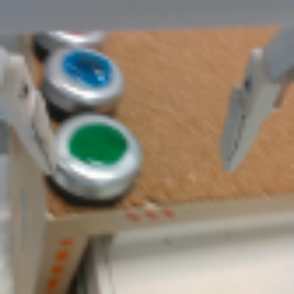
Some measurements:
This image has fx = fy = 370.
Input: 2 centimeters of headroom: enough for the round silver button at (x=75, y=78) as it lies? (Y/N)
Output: N.
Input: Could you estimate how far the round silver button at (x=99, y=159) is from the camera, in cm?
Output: 25.9
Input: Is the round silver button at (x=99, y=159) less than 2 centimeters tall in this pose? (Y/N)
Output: N.
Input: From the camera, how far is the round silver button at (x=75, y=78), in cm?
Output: 30.0
